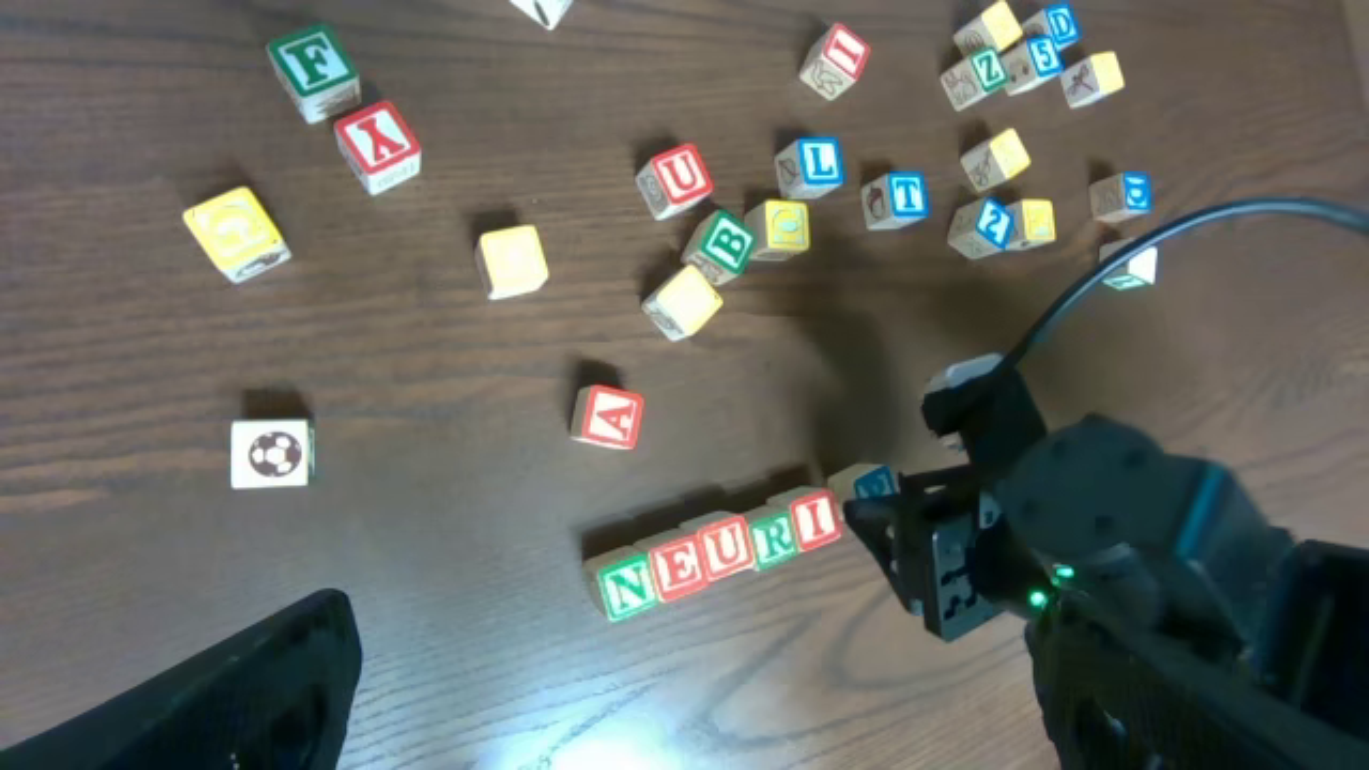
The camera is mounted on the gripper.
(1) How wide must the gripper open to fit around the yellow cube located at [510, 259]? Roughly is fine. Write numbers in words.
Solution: thirty-three millimetres
